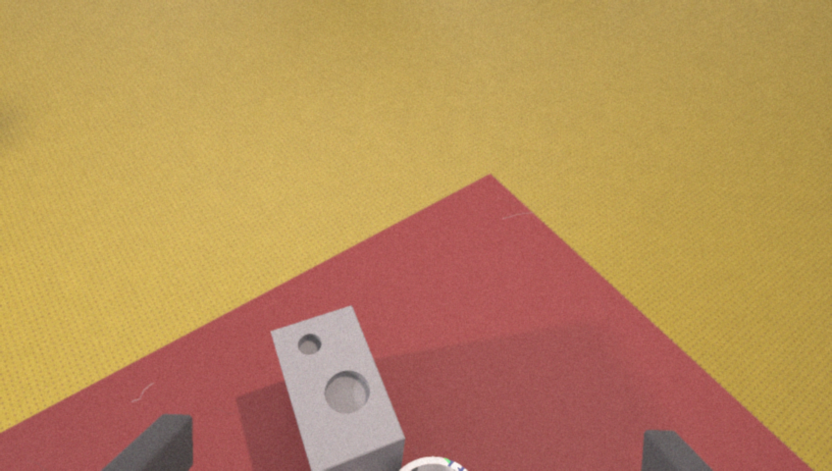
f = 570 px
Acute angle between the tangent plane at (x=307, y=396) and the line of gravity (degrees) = 90°
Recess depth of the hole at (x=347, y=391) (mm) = 5 millimeters
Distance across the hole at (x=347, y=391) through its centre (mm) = 20 millimeters
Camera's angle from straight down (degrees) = 38°
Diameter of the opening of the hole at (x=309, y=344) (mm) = 11 millimeters
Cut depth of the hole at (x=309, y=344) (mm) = 6 millimeters
